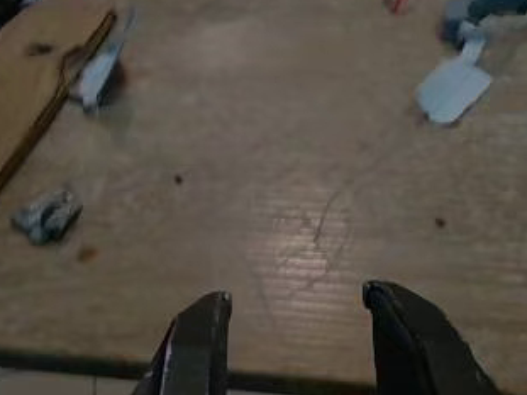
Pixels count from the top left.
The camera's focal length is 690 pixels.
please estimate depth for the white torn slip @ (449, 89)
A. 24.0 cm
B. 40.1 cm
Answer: A.
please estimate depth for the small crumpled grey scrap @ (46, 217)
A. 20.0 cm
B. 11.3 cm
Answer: A.
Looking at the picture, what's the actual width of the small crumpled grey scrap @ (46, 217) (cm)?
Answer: 1.9 cm
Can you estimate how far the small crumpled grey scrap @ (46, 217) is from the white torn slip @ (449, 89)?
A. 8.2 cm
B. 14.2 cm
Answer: B.
